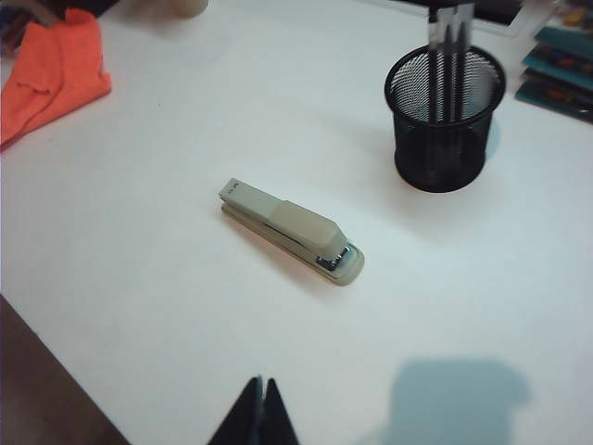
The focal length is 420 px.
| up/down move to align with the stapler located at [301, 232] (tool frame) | down 0.107 m |
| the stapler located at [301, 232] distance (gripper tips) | 0.253 m |
